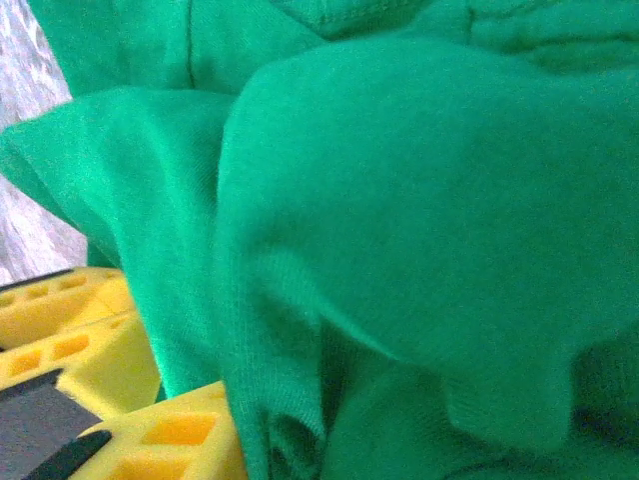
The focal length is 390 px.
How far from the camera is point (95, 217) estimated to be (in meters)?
0.117

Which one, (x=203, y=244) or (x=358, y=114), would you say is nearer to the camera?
(x=358, y=114)

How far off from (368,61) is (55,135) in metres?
0.100

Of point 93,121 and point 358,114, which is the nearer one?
point 358,114

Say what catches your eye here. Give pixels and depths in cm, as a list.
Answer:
- green cloth [419,180]: 6.2 cm

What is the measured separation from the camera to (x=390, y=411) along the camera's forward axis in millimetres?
67

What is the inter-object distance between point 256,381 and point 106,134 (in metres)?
0.080

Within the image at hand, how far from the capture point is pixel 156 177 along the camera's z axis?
98 mm

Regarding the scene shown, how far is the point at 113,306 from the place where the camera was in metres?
0.157

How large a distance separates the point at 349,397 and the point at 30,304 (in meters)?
0.136

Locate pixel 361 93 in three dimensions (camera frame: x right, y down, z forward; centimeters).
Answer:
(0.7, -2.6, 6.9)

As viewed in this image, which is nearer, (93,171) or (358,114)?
(358,114)

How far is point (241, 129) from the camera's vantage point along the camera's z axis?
76 mm

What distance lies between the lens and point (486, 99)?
6.3cm

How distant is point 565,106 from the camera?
0.063m

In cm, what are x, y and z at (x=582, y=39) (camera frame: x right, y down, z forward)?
(4.6, -3.6, 6.8)

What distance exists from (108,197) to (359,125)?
7.5 centimetres

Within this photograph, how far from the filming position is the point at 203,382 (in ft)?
0.314
